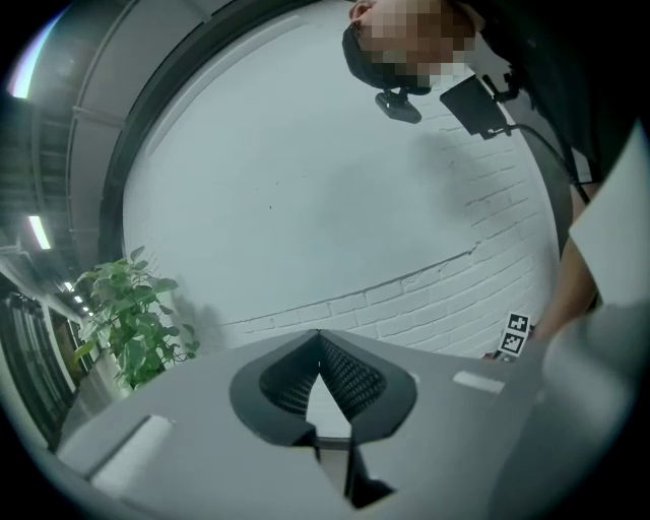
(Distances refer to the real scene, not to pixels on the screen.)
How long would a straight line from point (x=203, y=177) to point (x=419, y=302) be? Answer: roughly 39.3 inches
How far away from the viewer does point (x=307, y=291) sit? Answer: Point (x=307, y=291) sits about 19.6 inches away.
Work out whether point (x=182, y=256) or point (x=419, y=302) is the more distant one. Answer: Point (x=182, y=256) is more distant.
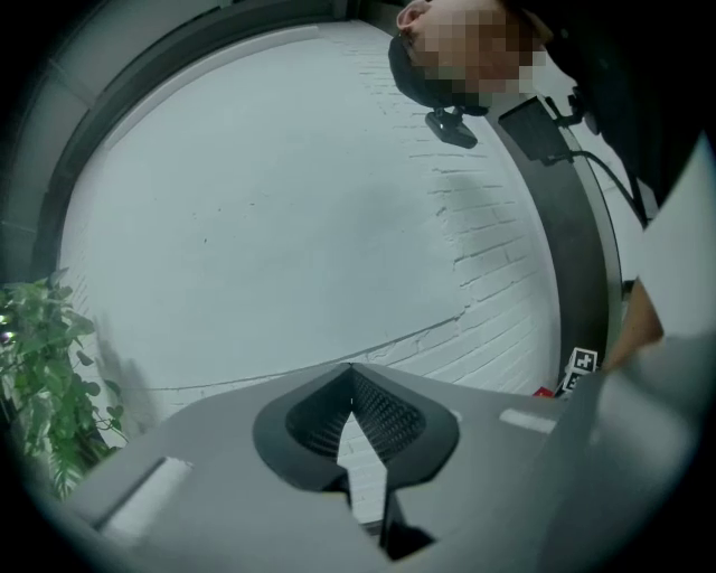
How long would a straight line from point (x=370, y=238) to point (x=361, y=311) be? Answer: roughly 6.4 inches
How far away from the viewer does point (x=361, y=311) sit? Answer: Point (x=361, y=311) sits about 14.5 inches away.
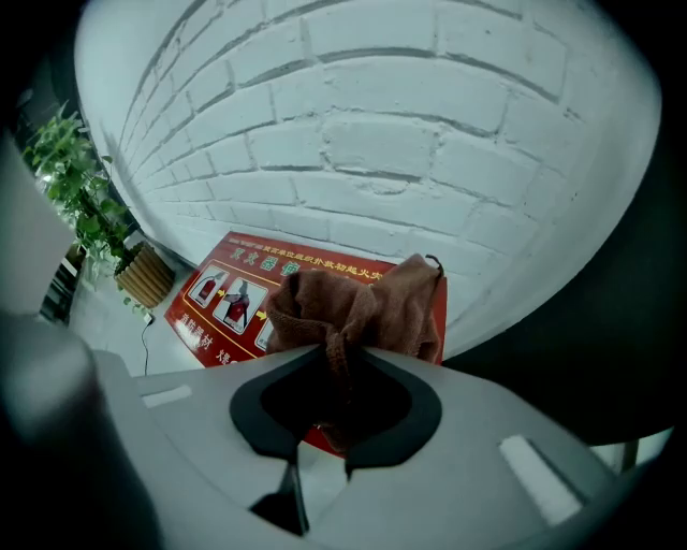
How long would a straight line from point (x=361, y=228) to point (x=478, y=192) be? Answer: roughly 5.9 inches
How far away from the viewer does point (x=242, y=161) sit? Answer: Point (x=242, y=161) sits about 7.9 inches away.
